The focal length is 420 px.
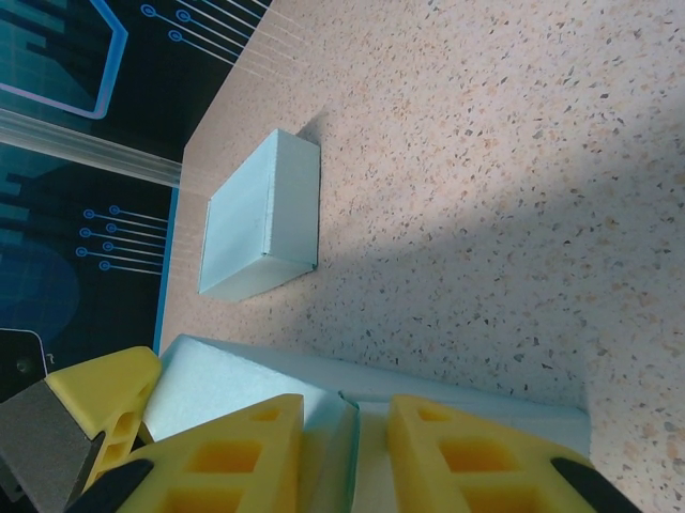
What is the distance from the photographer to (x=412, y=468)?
67 millimetres

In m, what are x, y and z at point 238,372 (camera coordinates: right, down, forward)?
(-0.036, 0.038, 0.144)

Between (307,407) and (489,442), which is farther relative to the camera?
(307,407)

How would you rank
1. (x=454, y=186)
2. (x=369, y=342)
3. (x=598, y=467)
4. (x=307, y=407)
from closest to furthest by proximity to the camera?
1. (x=307, y=407)
2. (x=598, y=467)
3. (x=454, y=186)
4. (x=369, y=342)

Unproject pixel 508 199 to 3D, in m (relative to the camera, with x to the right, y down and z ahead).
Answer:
(0.073, -0.027, 0.186)

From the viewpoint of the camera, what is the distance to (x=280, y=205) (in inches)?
11.81

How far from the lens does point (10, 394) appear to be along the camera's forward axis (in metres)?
0.212

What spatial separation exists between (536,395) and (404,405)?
101mm

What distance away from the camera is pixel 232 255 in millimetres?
339

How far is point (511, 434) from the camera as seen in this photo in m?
0.071

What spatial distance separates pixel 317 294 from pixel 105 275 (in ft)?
1.949

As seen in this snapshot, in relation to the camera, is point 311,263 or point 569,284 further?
point 311,263

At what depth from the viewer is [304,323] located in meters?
0.310

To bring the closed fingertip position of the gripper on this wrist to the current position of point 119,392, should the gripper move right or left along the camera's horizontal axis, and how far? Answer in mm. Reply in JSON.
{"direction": "left", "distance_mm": 93}

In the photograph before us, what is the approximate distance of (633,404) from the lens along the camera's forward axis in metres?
0.133

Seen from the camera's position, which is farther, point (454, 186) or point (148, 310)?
point (148, 310)

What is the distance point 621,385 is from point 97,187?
856 mm

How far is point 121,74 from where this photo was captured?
2.055 ft

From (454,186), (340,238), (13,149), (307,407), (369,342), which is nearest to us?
(307,407)

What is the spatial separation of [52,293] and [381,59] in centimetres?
67.1

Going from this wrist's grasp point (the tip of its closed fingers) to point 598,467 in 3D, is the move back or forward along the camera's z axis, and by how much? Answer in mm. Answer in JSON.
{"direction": "forward", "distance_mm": 45}

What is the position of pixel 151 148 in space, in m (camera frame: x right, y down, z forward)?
(-0.370, -0.217, 0.800)

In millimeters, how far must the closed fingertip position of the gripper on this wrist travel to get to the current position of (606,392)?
100

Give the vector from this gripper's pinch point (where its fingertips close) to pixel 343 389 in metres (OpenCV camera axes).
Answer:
(-0.002, -0.003, 0.008)

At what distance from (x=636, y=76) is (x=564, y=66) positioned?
0.103 ft

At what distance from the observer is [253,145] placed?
18.78 inches

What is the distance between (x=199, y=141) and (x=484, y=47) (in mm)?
587
